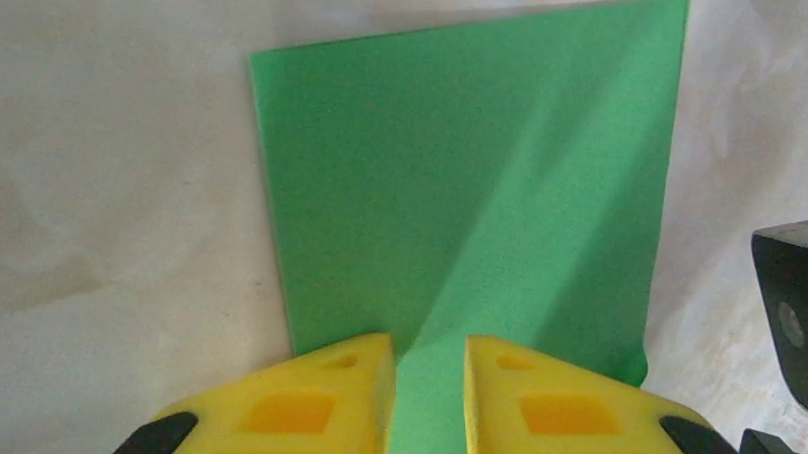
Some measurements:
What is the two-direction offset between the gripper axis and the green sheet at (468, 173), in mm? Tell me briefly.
You'd go 7 mm to the right and 30 mm up.
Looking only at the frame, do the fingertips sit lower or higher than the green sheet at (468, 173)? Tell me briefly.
In the frame, the fingertips appear lower than the green sheet at (468, 173).
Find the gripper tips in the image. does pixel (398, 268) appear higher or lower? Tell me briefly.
In the image, pixel (398, 268) appears higher than the gripper tips.
